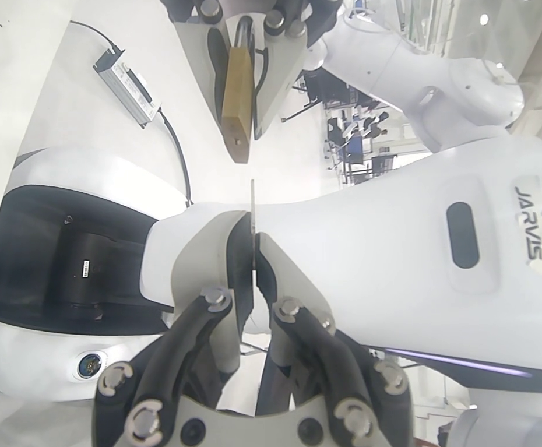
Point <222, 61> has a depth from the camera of 124 millimeters.
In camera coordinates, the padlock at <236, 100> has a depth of 116 millimeters.
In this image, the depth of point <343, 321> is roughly 340 millimeters.
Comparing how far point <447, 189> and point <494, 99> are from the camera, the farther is point <494, 99>.
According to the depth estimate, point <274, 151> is 2823 millimeters from the camera.
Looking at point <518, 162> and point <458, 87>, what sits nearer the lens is point <518, 162>.
